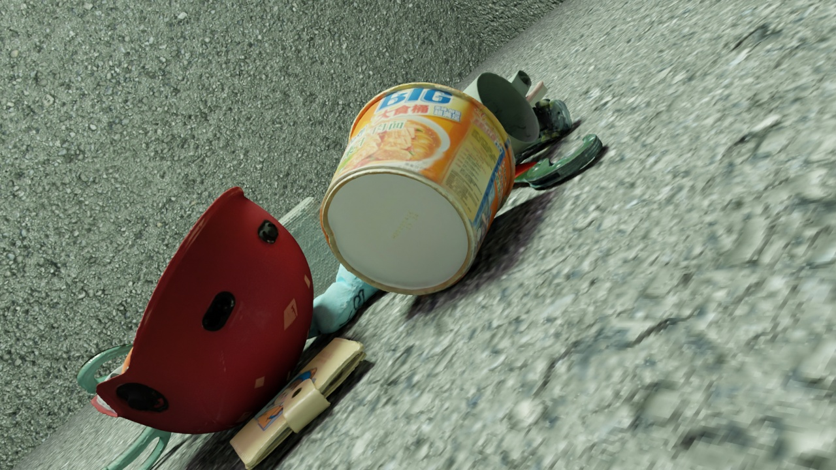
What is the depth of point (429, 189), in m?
0.43
